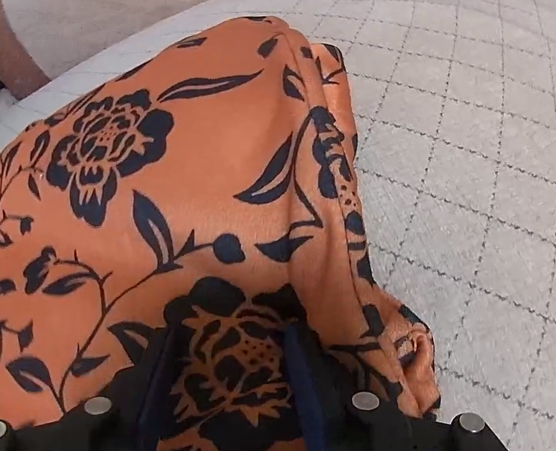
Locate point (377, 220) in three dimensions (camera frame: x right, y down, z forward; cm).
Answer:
(4.3, -0.2, 15.0)

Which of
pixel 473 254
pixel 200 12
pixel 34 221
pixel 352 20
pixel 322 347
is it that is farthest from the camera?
pixel 200 12

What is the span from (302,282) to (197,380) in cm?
4.4

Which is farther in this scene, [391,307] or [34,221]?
[34,221]

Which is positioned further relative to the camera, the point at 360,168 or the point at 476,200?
the point at 360,168

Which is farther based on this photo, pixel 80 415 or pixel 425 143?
pixel 425 143

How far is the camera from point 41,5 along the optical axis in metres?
0.332

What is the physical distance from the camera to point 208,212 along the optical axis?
0.409 ft

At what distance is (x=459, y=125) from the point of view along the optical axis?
0.540ft

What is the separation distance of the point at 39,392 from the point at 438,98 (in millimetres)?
242

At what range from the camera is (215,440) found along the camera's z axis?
0.089m

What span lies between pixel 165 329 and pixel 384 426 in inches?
2.72

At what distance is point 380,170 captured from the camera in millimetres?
163

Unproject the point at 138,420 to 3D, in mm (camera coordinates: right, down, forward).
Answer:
(-30, 43, 67)

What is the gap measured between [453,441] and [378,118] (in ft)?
0.513

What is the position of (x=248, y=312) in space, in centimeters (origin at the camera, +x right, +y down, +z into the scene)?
(-0.9, 2.8, 11.1)

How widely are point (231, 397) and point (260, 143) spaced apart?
3.36 inches

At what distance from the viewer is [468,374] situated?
10.6 centimetres

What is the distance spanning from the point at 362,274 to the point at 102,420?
0.081 m

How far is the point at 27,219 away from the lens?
16.5cm

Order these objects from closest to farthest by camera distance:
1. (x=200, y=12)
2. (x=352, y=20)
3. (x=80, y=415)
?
(x=80, y=415) → (x=352, y=20) → (x=200, y=12)

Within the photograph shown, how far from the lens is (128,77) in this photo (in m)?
0.173

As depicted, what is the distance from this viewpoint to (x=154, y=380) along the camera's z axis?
0.081 m
